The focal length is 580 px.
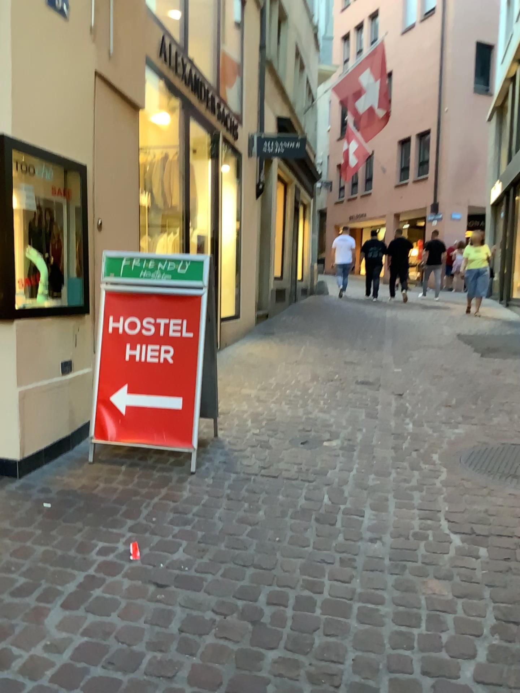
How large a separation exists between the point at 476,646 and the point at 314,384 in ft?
10.4

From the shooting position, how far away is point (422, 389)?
474 centimetres

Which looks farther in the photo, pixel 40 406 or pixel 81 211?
pixel 81 211

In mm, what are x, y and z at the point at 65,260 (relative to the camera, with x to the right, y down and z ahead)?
(-1148, -468, 3406)

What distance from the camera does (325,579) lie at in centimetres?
210

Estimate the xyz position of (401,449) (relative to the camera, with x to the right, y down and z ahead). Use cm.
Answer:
(85, 66, 344)

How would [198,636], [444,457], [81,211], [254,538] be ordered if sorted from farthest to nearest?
[81,211] > [444,457] > [254,538] > [198,636]

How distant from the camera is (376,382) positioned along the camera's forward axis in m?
4.98

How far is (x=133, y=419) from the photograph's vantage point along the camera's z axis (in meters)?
3.19

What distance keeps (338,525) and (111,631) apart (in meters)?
1.09

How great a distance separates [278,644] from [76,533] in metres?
1.02

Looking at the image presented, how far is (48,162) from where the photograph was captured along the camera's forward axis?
320 cm

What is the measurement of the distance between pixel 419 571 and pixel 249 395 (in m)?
2.48

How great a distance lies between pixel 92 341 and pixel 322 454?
61.7 inches

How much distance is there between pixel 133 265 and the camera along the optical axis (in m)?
3.25

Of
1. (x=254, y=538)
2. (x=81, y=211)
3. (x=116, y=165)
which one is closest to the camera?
(x=254, y=538)

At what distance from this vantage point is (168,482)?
2.93 meters

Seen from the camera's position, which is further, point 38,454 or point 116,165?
point 116,165

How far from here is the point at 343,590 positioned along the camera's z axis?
2.04 meters

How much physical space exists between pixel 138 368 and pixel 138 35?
8.10 ft

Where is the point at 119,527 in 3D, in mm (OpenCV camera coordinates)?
(-589, 797, 2426)

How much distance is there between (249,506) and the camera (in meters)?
2.68

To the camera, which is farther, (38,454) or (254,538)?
(38,454)
